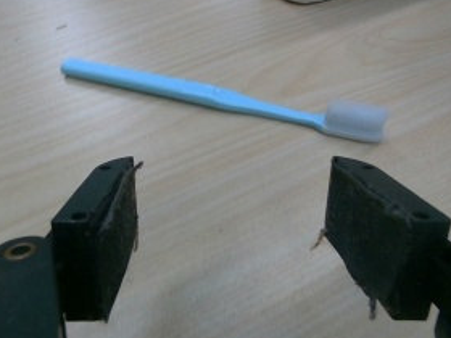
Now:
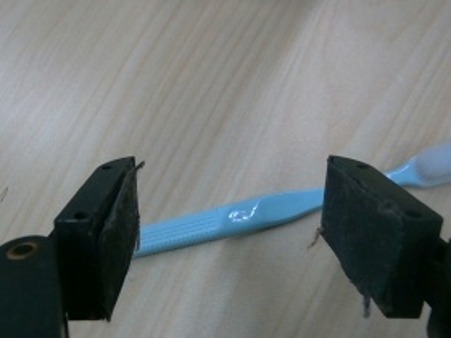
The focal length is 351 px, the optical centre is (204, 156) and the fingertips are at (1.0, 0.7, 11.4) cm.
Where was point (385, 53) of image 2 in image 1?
[355, 68]
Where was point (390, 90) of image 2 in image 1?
[344, 85]
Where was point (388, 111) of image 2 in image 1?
[334, 93]
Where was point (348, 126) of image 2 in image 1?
[305, 88]
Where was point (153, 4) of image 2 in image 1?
out of view
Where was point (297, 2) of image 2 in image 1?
[324, 25]
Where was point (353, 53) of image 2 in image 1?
[336, 60]
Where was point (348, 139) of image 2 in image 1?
[299, 93]
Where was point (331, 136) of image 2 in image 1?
[289, 87]
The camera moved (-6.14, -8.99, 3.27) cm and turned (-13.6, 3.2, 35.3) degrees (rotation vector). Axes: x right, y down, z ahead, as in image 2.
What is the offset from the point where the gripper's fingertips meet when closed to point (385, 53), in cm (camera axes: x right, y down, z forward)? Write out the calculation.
In image 1: (355, 68)
Lens distortion: small
With the camera's turn undone = (355, 68) rotated by (13.6, -3.2, -35.3) degrees = (238, -97)
Disparity in y = -97 − 53 = -150 px
Pixels from centre = -97 − 156 = -253 px
Depth = (focal length × move down − pixels from centre × move ahead) / disparity = (351 × (-8.99) − (-253) × 3.27) / (-150) = (-3155.49 − (-827.31)) / (-150) = -2328.18 / (-150) = 15.5 cm
Right of the camera = (x − centre x) × depth / focal length = (385 − 204) × 15.5 / 351 = 8.0 cm
Down from the camera = (y − centre y) × depth / focal length = (53 − 156) × 15.5 / 351 = -4.5 cm
Offset = (right, down, depth) − fingertips = (8.0, -4.5, 15.5) − (1.0, 0.7, 11.4) = (7.0, -5.2, 4.1) cm
Would the fingertips close on that exact spot? no
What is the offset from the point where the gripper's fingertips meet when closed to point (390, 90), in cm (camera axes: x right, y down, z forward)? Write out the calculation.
In image 1: (344, 85)
Lens distortion: small
With the camera's turn undone = (344, 85) rotated by (13.6, -3.2, -35.3) degrees = (238, -72)
Disparity in y = -72 − 90 = -162 px
Pixels from centre = -72 − 156 = -228 px
Depth = (focal length × move down − pixels from centre × move ahead) / disparity = (351 × (-8.99) − (-228) × 3.27) / (-162) = (-3155.49 − (-745.56)) / (-162) = -2409.93 / (-162) = 14.9 cm
Right of the camera = (x − centre x) × depth / focal length = (390 − 204) × 14.9 / 351 = 7.9 cm
Down from the camera = (y − centre y) × depth / focal length = (90 − 156) × 14.9 / 351 = -2.8 cm
Offset = (right, down, depth) − fingertips = (7.9, -2.8, 14.9) − (1.0, 0.7, 11.4) = (6.9, -3.5, 3.5) cm
Would the fingertips close on that exact spot? no
